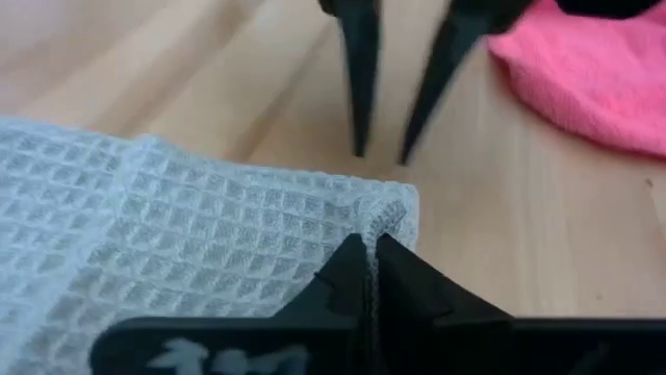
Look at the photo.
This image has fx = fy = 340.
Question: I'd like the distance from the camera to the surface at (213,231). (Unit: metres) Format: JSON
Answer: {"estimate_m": 0.115}

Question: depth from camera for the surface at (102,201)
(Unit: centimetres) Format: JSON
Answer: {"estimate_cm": 11.5}

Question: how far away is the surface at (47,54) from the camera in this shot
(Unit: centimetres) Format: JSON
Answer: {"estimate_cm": 15.8}

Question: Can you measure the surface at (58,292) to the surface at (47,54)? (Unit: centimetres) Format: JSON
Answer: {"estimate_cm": 12.5}

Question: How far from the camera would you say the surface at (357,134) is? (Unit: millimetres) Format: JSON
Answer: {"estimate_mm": 132}

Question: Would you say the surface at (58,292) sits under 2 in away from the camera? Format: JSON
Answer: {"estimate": false}

